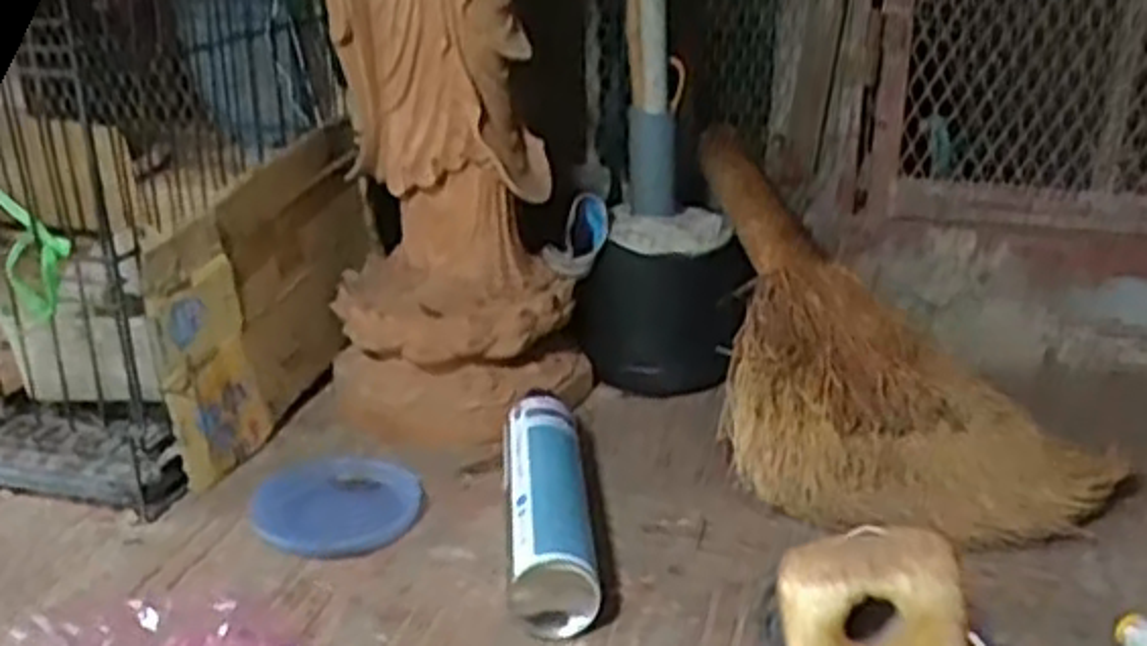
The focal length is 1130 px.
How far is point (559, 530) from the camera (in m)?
0.863
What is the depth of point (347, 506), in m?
0.926
